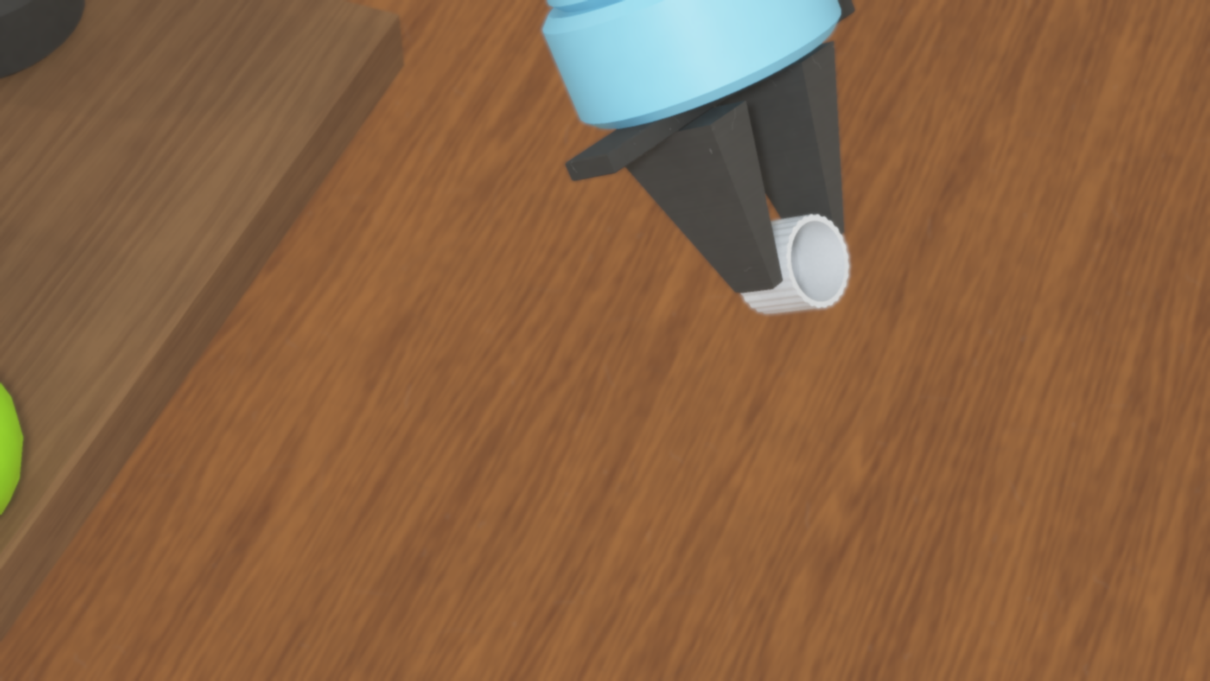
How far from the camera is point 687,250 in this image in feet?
6.356

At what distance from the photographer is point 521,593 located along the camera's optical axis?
1.689m

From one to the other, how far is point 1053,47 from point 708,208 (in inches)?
61.03

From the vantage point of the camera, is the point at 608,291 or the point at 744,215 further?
the point at 608,291

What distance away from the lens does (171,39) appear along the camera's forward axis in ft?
2.860

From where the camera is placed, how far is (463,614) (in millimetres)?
1676

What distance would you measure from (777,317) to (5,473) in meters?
1.248

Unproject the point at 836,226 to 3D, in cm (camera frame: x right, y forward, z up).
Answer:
(6.8, 66.4, 3.4)

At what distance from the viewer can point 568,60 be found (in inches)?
24.58

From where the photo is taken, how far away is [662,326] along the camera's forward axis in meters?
1.876

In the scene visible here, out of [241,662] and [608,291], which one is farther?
[608,291]

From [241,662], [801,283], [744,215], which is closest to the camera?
[744,215]

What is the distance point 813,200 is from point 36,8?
34.0cm

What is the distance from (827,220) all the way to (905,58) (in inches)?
58.44

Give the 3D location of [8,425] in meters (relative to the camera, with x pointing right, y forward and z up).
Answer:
(-0.181, 0.681, -0.026)

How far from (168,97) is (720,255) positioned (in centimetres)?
29.0

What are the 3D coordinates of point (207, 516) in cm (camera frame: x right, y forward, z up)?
(-30.9, 174.3, -13.7)

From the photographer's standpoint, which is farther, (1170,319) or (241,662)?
(1170,319)

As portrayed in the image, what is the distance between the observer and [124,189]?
81.4cm

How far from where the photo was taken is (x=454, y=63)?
211.0cm

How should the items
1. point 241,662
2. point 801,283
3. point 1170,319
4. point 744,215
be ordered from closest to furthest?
point 744,215
point 801,283
point 241,662
point 1170,319

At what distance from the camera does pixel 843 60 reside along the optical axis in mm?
2107
